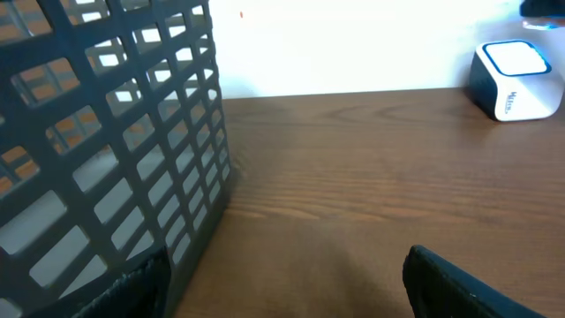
**From where this photo was taken, how far away is pixel (240, 222)?**
Approx. 0.323 m.

**distance camera pixel (482, 49)**
Approx. 0.442 m.

**Let me know the depth of pixel (306, 235).**
Approx. 0.299 m.

**How far away does pixel (396, 84) sit from the point where this was shot?**
Approx. 0.550 m.

**What's the z-distance of pixel (139, 86) from the camera?**
Approx. 0.169 m.

